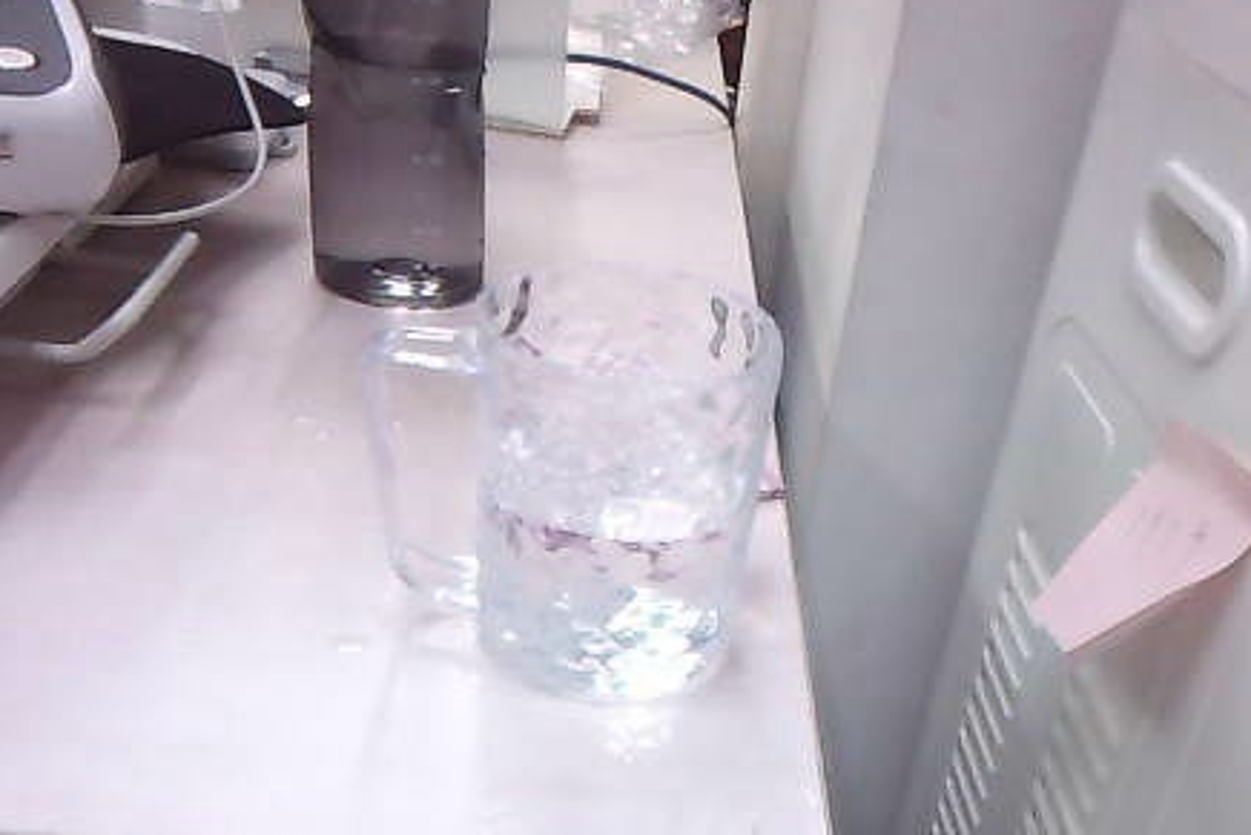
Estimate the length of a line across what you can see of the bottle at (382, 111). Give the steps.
Real span ≈ 6.6 cm
Edge pixels: (311, 111), (480, 111)
Apparent span = 480 - 311 = 169 px
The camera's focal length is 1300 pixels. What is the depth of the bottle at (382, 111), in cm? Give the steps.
Depth = focal length * real span / apparent span = 1300 * 6.6 / 169 = 50.8 cm
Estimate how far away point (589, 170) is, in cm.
74.5
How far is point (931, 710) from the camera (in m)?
0.652
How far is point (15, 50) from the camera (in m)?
0.409
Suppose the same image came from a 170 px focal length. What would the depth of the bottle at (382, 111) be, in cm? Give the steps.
Depth = focal length * real span / apparent span = 170 * 6.6 / 169 = 6.6 cm
